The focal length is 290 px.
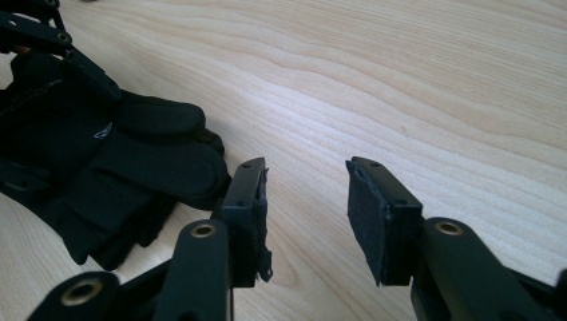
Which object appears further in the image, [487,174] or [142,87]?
[142,87]

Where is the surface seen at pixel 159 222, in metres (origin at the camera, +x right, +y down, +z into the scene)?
(-0.071, 0.036, 0.168)

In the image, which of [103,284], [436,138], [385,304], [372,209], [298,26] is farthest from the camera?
[298,26]

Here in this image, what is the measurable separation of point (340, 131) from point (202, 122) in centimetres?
8.1

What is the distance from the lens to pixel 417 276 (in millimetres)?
71

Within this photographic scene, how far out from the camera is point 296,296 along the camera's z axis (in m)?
0.137

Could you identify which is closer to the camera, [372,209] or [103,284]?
[103,284]

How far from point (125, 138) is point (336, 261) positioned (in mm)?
147

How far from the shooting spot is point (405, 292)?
0.129 m

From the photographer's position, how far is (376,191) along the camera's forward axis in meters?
0.079

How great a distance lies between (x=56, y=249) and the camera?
6.95 inches

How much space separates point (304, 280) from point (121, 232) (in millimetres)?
102

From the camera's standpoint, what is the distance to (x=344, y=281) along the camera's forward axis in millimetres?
136

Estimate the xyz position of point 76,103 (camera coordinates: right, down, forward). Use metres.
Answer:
(-0.140, -0.038, 0.196)

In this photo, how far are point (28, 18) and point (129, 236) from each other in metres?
0.151

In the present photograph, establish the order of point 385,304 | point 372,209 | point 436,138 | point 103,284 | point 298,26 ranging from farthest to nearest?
point 298,26
point 436,138
point 385,304
point 372,209
point 103,284

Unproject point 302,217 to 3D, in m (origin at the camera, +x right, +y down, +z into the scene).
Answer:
(0.011, 0.030, 0.155)

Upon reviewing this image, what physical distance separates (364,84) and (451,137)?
0.199 feet

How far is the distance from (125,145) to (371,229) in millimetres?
159

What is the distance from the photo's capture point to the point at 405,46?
19.5 cm

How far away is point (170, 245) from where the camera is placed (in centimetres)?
16.2

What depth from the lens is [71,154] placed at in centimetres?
18.2

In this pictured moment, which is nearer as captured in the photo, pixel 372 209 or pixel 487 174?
pixel 372 209
